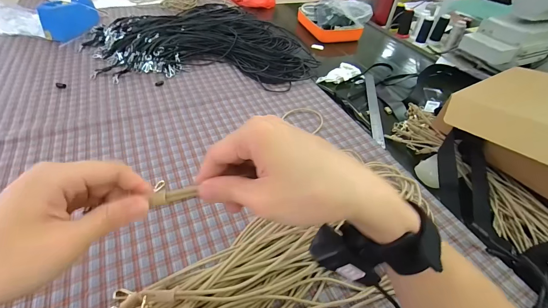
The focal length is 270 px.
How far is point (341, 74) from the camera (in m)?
0.812
